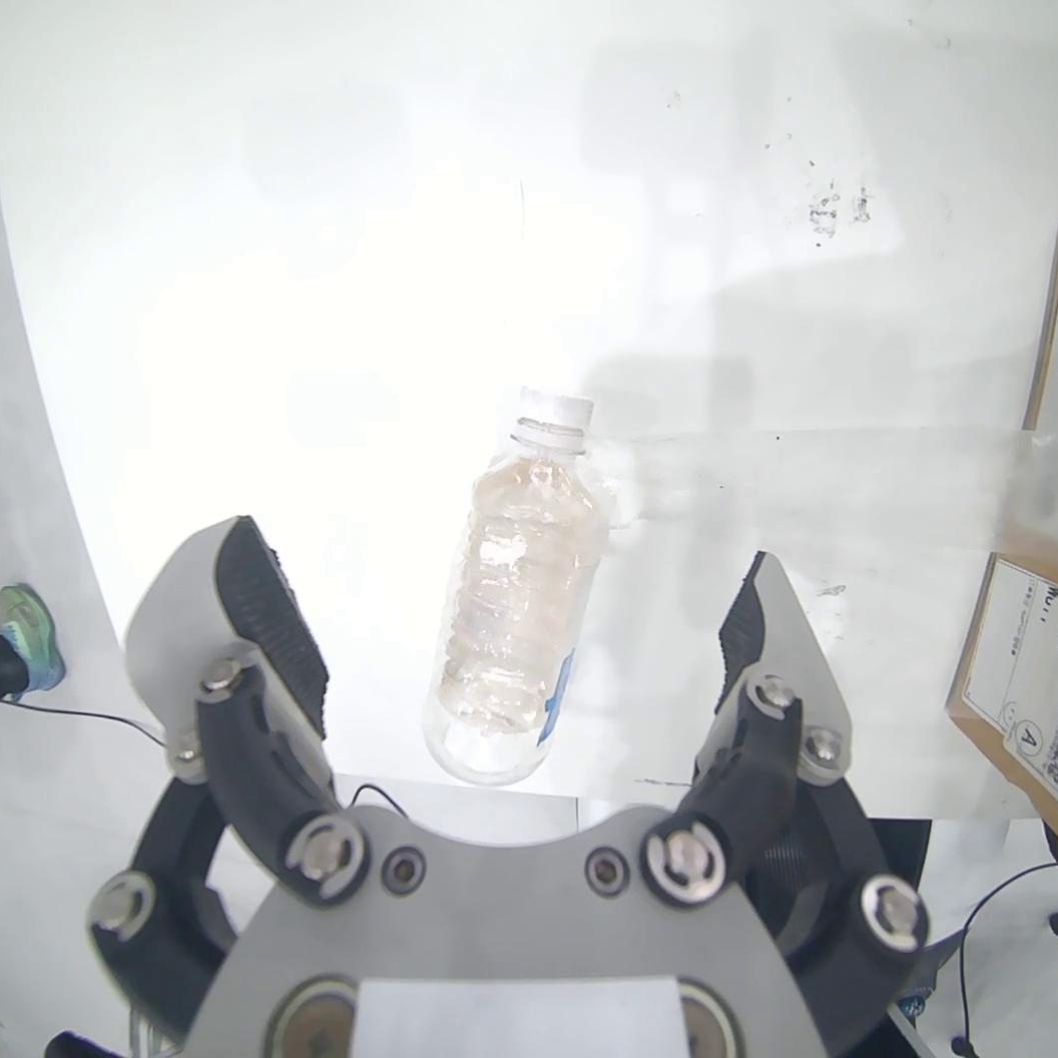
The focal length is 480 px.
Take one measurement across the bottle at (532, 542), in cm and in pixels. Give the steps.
Actual size ≈ 18.3 cm
Endpoints: (479, 784), (565, 397)
Apparent size = √((565 − 479)² + (784 − 397)²) = 396 px
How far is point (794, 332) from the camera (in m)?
0.200
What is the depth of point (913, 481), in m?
0.211
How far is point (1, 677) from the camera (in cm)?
102.8
